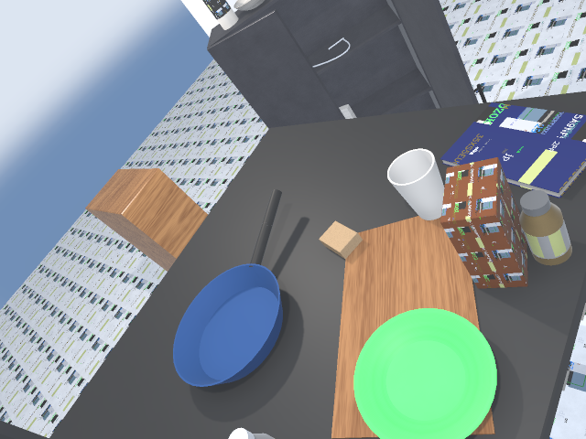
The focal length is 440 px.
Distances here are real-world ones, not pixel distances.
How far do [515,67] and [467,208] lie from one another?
2.119 metres

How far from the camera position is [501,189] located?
515 millimetres

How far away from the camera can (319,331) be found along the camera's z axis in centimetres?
70.6

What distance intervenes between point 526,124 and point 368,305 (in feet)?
1.297

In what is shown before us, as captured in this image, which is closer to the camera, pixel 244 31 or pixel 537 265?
pixel 537 265

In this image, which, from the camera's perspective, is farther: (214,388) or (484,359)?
(214,388)

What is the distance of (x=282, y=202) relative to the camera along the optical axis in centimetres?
99.8

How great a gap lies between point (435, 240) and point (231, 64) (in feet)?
3.316

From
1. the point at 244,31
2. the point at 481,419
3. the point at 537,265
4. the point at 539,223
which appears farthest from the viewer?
the point at 244,31

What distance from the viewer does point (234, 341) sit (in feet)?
2.603

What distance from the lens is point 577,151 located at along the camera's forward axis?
2.079 feet

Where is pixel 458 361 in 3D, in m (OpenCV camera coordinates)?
(0.206, 0.177, 0.546)

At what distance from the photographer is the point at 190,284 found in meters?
0.995

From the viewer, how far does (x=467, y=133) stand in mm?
783

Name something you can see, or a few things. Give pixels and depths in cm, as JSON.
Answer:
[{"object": "bottle", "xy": [544, 229], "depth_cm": 51.7}, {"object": "box", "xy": [341, 240], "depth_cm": 77.5}, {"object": "pan", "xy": [232, 319], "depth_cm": 83.5}]

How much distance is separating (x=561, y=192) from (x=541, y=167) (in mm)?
52

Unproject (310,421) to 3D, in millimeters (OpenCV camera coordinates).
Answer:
(25, 283, 614)

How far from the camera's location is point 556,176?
0.626 meters
